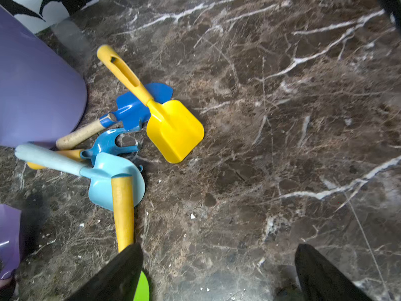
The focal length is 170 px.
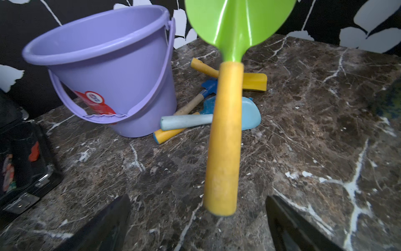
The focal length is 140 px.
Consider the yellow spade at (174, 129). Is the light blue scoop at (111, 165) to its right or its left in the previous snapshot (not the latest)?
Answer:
left
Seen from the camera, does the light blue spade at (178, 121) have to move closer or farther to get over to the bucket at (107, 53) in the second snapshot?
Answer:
closer
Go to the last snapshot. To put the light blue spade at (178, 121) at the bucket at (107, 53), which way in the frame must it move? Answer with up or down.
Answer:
up
